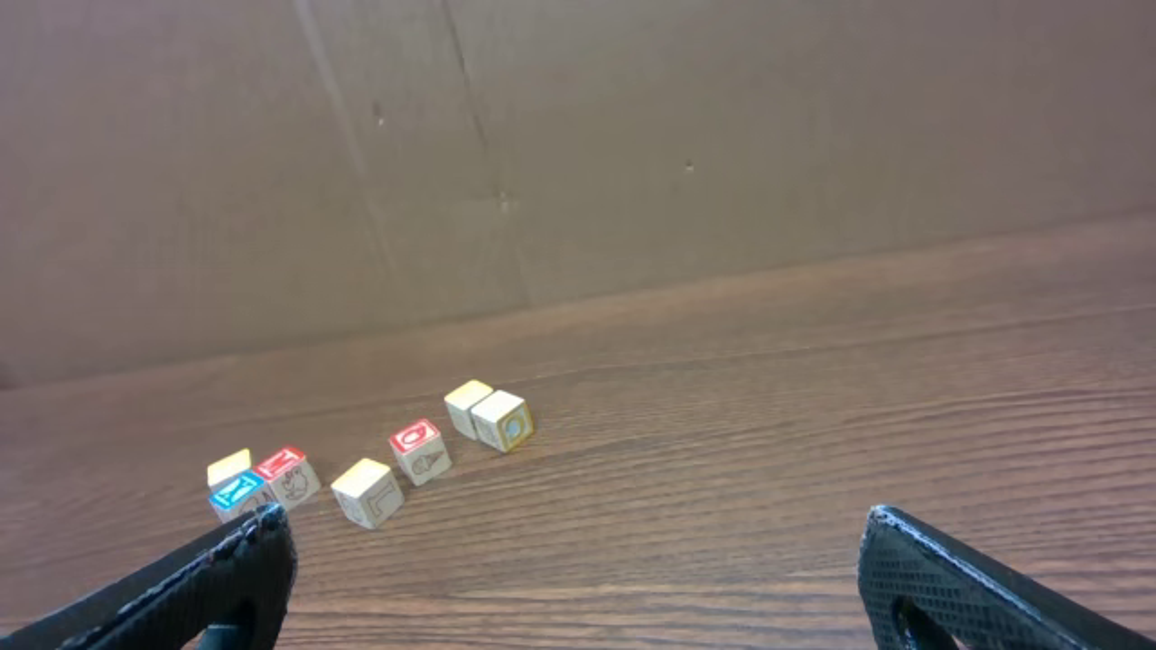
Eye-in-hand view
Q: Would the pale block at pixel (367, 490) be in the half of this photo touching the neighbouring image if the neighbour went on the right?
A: no
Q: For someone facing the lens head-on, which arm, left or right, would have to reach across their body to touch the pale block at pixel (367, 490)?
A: left
